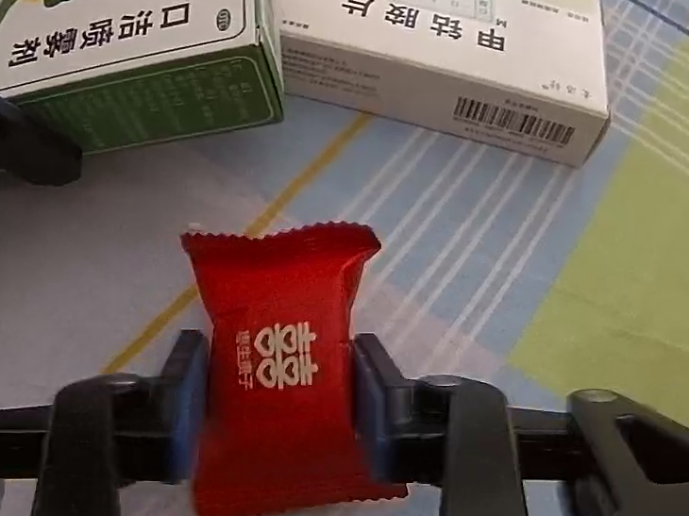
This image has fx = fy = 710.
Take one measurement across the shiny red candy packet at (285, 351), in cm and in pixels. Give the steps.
Physical span ≈ 5.5 cm
Edges: (274, 235), (301, 507)
Apparent span = √((301 - 274)² + (507 - 235)²) = 273 px
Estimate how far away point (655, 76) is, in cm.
23.5
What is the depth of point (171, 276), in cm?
18.5
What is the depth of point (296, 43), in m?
0.205
